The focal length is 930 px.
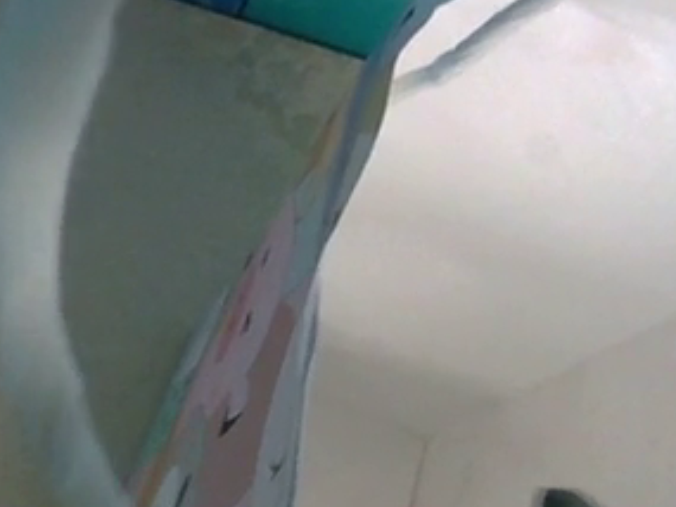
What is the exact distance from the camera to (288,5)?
46.9cm

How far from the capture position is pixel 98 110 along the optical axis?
40.3cm

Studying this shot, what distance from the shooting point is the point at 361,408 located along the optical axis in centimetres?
39.6

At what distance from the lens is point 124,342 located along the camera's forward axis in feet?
1.207

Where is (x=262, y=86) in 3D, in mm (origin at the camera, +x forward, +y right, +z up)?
(445, -37, 81)

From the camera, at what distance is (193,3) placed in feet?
1.534

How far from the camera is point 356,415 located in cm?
39.5

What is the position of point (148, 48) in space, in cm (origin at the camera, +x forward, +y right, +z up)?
(42.7, -8.9, 9.6)

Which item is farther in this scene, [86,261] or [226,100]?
[226,100]

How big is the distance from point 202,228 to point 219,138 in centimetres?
4.7

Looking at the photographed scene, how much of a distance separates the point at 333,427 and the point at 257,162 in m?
0.126

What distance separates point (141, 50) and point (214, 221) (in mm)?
91

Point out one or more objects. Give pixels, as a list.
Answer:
- cord handle (46, 245)

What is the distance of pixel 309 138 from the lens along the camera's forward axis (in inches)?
17.50

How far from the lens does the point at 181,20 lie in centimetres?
44.0

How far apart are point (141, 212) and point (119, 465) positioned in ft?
0.355
